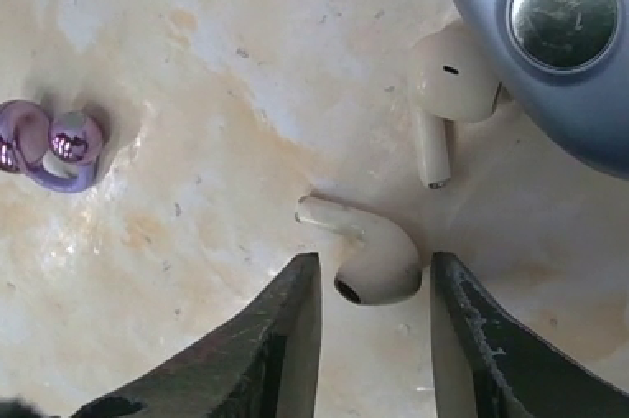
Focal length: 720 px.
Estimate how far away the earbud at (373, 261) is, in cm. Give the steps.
True span ≈ 2.4 cm
Opposite edges: (341, 205), (395, 301)
Apparent span = √((395 − 341)² + (301 − 205)²) = 110 px
Distance = focal length × true span / apparent span = 720 × 2.4 / 110 = 15.7 cm
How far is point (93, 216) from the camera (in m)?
0.190
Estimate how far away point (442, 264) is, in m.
0.135
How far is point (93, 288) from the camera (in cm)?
20.0
